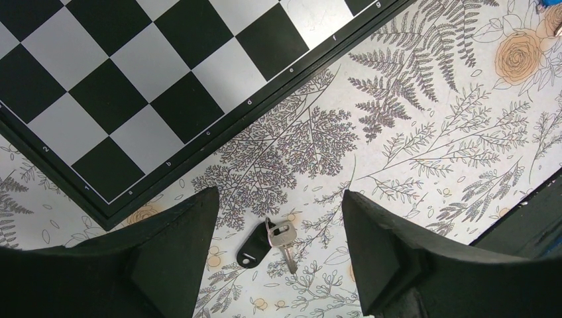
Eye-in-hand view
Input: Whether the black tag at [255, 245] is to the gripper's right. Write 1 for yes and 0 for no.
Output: 0
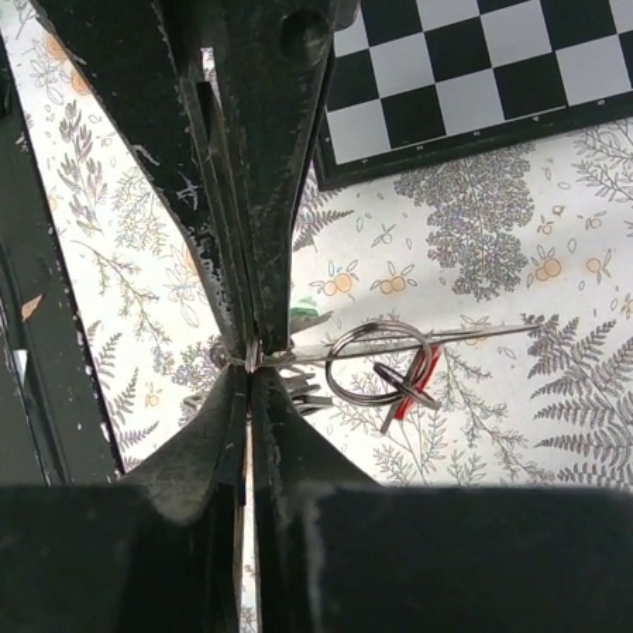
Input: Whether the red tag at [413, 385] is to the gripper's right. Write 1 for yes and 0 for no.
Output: 1
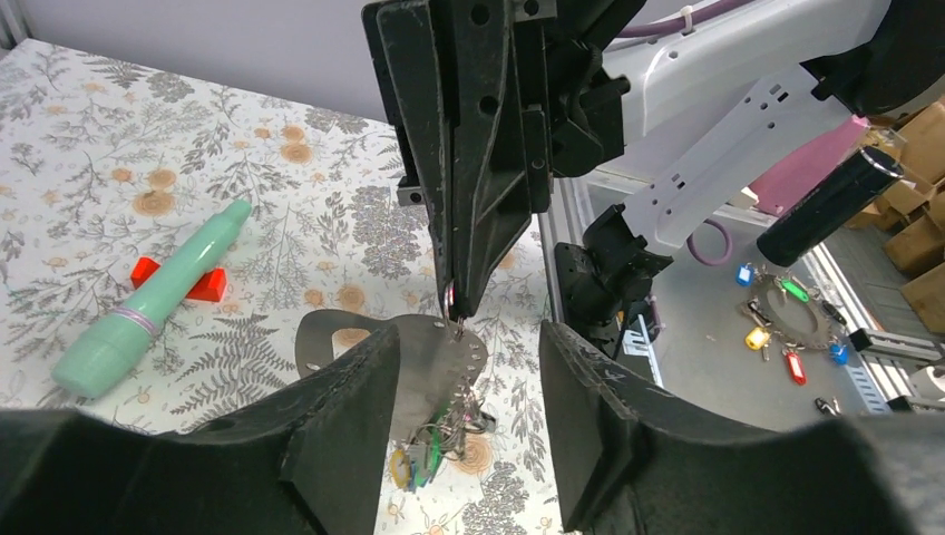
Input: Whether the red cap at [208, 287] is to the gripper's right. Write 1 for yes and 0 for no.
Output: 0
